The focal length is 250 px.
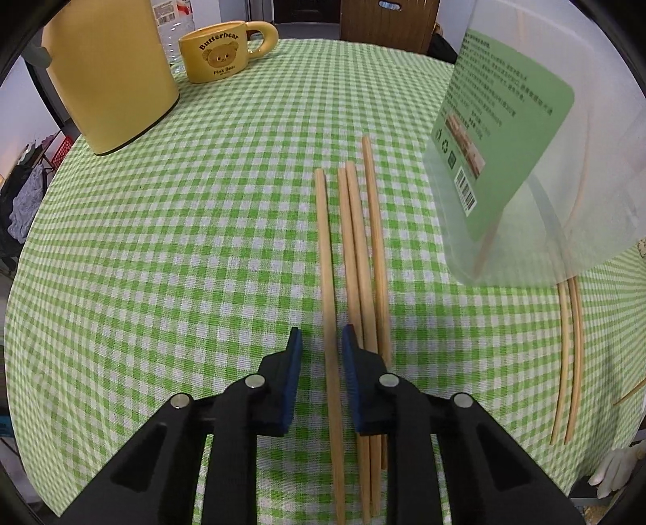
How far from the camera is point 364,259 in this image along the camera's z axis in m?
0.15

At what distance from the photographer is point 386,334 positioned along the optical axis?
0.441 feet

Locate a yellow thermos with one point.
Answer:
(109, 73)

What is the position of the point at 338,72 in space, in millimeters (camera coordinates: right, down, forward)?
(24, -266, 250)

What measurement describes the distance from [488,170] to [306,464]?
0.18 m

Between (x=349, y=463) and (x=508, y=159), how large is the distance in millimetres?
174

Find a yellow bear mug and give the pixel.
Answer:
(218, 52)

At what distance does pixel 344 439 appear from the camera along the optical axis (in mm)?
114

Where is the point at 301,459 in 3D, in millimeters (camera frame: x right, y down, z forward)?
(-11, 102, 108)

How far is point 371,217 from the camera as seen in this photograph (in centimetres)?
16.1

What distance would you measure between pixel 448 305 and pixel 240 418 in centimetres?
13.7

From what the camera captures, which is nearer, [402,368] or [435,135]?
[402,368]

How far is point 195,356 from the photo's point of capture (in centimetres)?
12.5

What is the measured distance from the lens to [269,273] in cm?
14.6

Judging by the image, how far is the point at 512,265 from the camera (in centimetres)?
11.8

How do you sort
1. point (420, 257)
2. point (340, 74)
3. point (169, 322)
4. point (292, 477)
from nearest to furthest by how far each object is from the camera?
point (292, 477) → point (169, 322) → point (420, 257) → point (340, 74)

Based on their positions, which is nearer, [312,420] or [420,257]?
[312,420]

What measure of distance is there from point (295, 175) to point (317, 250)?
0.07m

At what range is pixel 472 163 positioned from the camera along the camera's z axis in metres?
0.11
